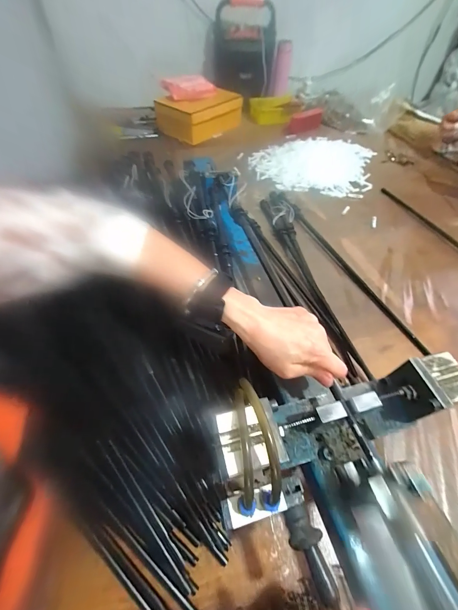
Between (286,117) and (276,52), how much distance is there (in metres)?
0.189

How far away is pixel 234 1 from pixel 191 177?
0.681m

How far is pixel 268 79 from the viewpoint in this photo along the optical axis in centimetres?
102.2

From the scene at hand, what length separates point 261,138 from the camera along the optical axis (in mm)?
1072

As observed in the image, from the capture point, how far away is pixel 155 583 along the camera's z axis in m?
0.281

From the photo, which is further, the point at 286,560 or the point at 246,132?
the point at 246,132

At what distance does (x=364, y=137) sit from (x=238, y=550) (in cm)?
129.9

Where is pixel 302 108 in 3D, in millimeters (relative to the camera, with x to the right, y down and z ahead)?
(269, -724, 989)

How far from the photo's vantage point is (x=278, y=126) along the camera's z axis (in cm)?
105.3

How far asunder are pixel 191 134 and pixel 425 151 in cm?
74.8

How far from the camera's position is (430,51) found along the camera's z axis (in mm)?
1194

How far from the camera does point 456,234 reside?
0.837 metres

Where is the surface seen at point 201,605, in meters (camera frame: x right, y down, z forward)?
(-0.028, 0.306, 0.273)

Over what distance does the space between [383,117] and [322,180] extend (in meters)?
0.375

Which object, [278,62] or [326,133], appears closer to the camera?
[278,62]

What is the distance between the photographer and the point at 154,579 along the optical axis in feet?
0.928

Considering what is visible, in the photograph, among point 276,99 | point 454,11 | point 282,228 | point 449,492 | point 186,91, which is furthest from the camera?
point 454,11

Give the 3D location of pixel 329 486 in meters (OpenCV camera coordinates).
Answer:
(0.106, 0.191, 0.281)

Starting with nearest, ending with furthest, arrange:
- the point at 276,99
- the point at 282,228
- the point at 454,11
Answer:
1. the point at 282,228
2. the point at 276,99
3. the point at 454,11

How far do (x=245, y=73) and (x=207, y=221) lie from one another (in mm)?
876

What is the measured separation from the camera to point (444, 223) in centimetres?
85.1

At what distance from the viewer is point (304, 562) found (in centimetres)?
30.3

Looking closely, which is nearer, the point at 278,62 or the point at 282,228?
the point at 282,228
